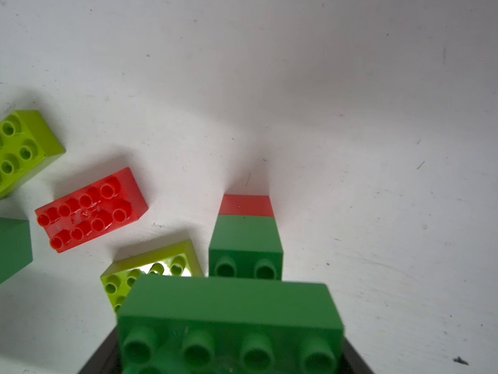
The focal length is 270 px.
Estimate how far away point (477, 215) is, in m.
0.183
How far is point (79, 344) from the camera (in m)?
0.227
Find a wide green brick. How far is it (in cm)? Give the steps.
Location: (228, 344)
Edge pixels: (119, 340), (340, 356)
Size in the image = sqrt((340 - 119)^2 + (356 - 340)^2) = 222 px
Actual size ≈ 5.6 cm
Depth = focal length * actual size / size in the image = 270 * 5.6 / 222 = 6.8 cm
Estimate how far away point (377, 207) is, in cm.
18.5
